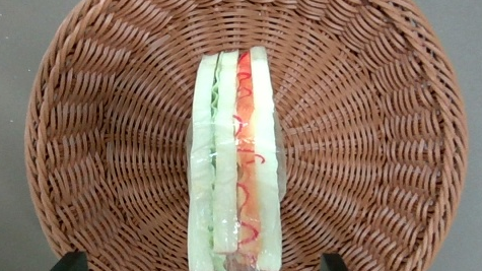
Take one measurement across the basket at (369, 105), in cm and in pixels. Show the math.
Actual size ~ 29.1 cm
Edge pixels: (56, 252), (432, 31)
Size in the image = sqrt((432 - 56)**2 + (252 - 31)**2) = 436 px
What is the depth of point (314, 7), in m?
0.275
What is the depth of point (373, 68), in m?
0.287
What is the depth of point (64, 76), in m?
0.259
